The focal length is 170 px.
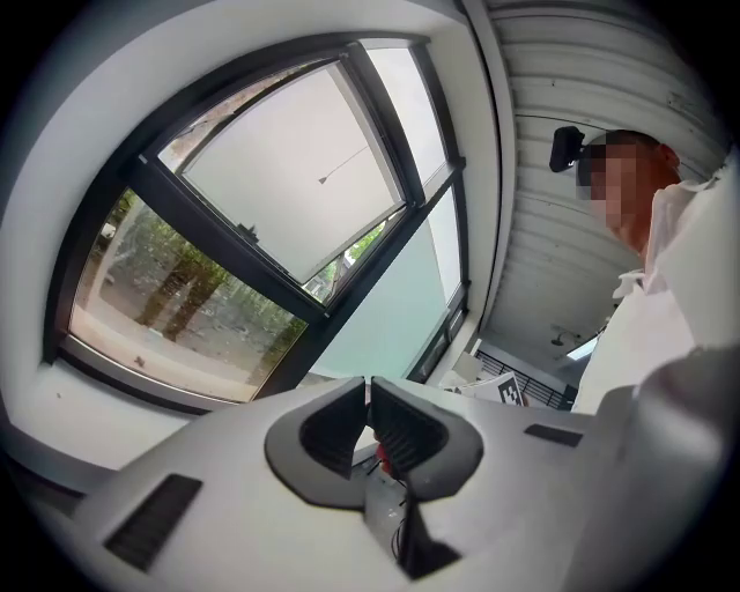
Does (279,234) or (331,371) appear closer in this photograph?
(279,234)

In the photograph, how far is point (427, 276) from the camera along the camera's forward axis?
4.953 feet

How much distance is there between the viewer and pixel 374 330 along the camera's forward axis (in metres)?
1.250

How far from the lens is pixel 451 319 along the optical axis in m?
2.371

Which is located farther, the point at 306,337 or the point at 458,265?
the point at 458,265

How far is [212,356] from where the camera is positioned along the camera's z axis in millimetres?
578

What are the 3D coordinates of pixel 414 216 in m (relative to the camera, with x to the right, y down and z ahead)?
(0.251, -0.427, 0.896)

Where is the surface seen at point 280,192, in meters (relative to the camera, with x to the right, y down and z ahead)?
(-0.388, -0.448, 0.655)

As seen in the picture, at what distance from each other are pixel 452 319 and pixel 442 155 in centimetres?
211.9

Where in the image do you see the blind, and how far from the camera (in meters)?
[289, 161], 0.593 meters

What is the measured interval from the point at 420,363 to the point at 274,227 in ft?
7.071

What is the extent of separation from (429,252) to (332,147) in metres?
1.039

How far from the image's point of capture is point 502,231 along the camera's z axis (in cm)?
146.3

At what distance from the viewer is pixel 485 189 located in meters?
1.172

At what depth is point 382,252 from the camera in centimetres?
84.5

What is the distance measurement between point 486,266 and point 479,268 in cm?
12.2

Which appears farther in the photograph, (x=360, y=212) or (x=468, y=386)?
(x=360, y=212)

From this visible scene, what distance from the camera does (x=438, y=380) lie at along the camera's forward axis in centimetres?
269.1
